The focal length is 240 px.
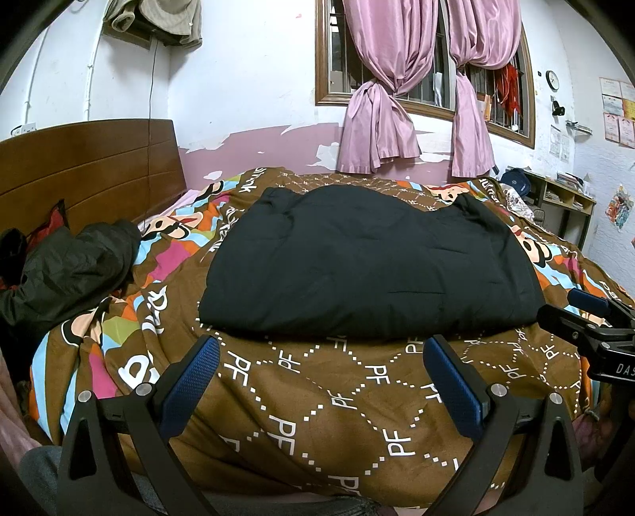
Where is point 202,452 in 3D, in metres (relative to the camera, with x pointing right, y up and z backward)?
(-0.104, -0.165, -0.152)

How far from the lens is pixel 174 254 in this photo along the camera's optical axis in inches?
20.53

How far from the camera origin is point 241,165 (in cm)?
129.5

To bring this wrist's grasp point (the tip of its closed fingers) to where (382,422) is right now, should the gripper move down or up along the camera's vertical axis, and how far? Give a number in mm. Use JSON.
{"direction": "down", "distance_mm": 110}

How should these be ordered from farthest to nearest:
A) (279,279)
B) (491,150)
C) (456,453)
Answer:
(491,150), (279,279), (456,453)

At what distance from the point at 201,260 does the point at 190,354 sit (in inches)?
18.14

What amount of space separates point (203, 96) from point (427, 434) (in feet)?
5.402

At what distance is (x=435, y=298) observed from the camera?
0.245 meters

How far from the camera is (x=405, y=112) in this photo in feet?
3.722

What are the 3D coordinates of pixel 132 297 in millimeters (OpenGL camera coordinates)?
(-336, -54, -343)

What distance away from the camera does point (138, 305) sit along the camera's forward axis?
310 millimetres

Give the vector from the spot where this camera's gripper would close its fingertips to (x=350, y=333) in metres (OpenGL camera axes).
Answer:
(0.034, -0.035, -0.121)

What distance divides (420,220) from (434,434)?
0.269 meters

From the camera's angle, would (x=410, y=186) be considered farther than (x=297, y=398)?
Yes

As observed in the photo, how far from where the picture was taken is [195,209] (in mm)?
831

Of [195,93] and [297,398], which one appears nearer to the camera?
[297,398]

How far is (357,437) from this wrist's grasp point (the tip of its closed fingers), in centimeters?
12.2

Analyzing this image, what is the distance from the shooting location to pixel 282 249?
0.835 feet

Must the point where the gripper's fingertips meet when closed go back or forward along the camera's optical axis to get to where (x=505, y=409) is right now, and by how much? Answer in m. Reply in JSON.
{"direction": "back", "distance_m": 0.081}

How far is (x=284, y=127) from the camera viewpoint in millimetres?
1201

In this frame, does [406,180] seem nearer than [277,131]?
No

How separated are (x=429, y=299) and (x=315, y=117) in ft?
4.250

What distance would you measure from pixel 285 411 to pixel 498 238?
42.8cm

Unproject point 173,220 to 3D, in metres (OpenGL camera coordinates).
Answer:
(-0.505, 0.165, -0.725)

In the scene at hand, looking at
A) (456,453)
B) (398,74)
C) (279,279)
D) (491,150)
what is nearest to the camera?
(456,453)

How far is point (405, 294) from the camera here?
0.791ft

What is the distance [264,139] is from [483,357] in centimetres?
140.1
